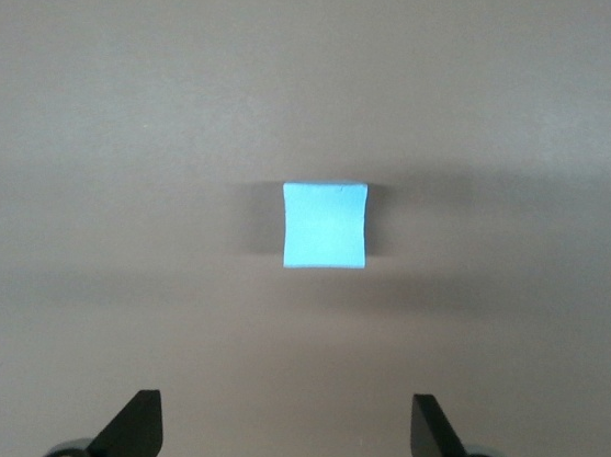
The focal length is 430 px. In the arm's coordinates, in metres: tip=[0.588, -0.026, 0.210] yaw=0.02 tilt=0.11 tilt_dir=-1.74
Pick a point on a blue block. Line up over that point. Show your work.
Blue block: pixel (324, 212)
Going straight down, the gripper lands at: (306, 283)
Offset right in the image ≈ 0.015 m
Offset up in the image ≈ 0.067 m
Image right, in the arm's axes = (cos(yaw), sin(yaw)) = (cos(0.02), sin(0.02)) = (1.000, 0.020)
Image up, in the arm's axes = (-sin(yaw), cos(yaw)) = (-0.020, 1.000)
Move = offset right · image right + offset up · image up = 0.015 · (1.000, 0.020) + 0.067 · (-0.020, 1.000) = (0.014, 0.067) m
New position = tip + move = (0.588, -0.026) + (0.014, 0.067) = (0.602, 0.041) m
Distance to move = √(0.014² + 0.067²) = 0.068 m
Lined up already (within 0.02 m)? 0.068 ≥ 0.02, so no
